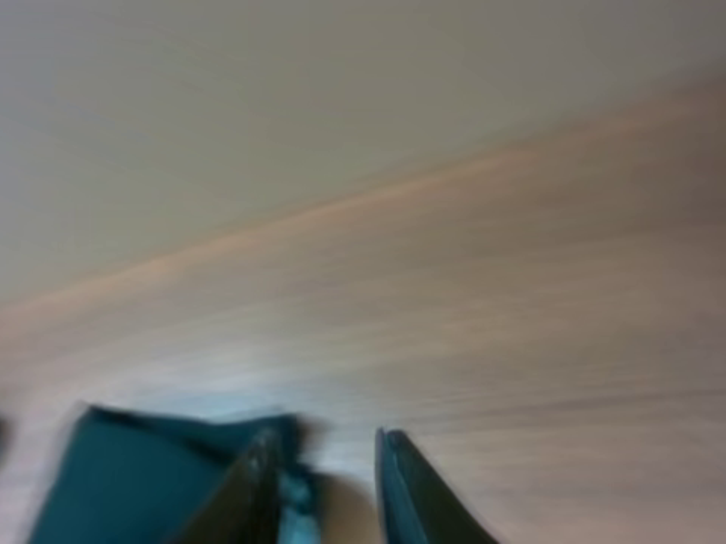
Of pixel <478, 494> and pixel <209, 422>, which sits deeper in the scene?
pixel <209, 422>
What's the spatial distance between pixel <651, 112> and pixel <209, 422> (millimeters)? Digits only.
420
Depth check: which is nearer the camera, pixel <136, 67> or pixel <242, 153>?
pixel <136, 67>
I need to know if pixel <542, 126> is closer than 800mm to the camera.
yes
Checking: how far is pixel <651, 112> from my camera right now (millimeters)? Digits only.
376
